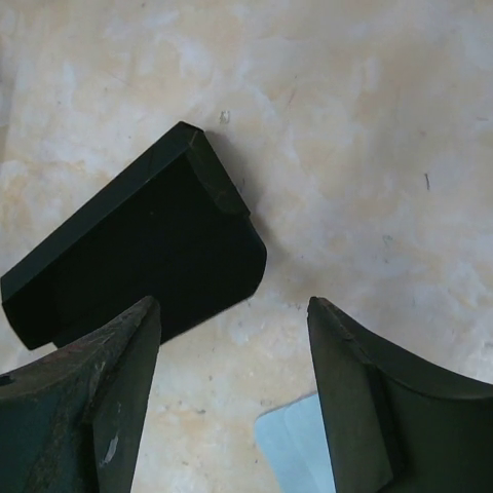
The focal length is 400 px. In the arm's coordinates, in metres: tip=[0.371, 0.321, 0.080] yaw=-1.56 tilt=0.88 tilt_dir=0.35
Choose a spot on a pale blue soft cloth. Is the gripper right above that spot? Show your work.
Pale blue soft cloth: pixel (291, 437)
Where the gripper would land: (284, 282)
Gap right in the image ≈ 0.004 m
Gap up in the image ≈ -0.084 m
Image right, in the arm's axes = (cos(yaw), sin(yaw)) = (cos(-1.56), sin(-1.56)) = (0.011, -1.000)
Image up, in the arm's axes = (-sin(yaw), cos(yaw)) = (1.000, 0.011)
Move = gap right · image right + gap up · image up = 0.004 · (0.011, -1.000) + (-0.084) · (1.000, 0.011) = (-0.084, -0.005) m
New position = tip + move = (0.371, 0.321) + (-0.084, -0.005) = (0.287, 0.316) m
Distance to move = √((-0.084)² + (-0.005)²) = 0.084 m
Lined up (within 0.02 m)? 0.084 ≥ 0.02, so no
